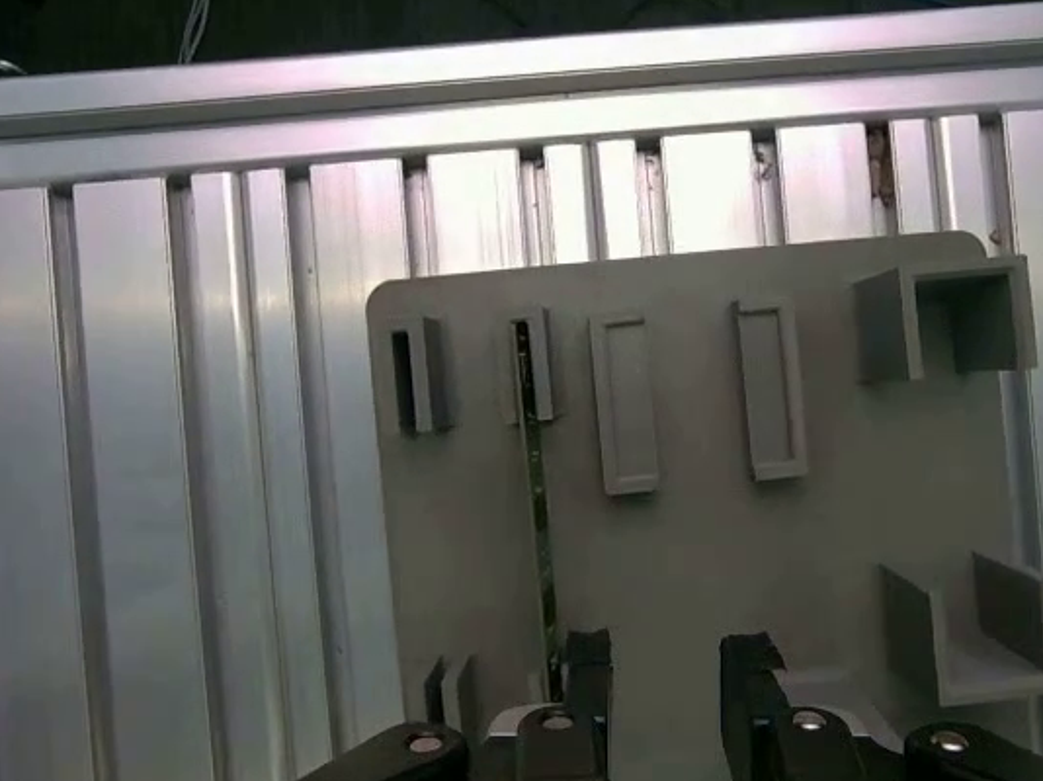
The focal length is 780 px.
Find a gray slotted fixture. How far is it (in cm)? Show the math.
Location: (741, 489)
Edges: (393, 566), (1008, 510)
Size in pixels = √((1008 - 393)² + (566 - 510)²) = 618 px
Actual size ≈ 20.4 cm
Distance = focal length · actual size / size in pixels = 780 · 20.4 / 618 = 25.7 cm
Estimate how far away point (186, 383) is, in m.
0.261
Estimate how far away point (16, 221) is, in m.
0.258
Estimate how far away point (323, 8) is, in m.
1.082
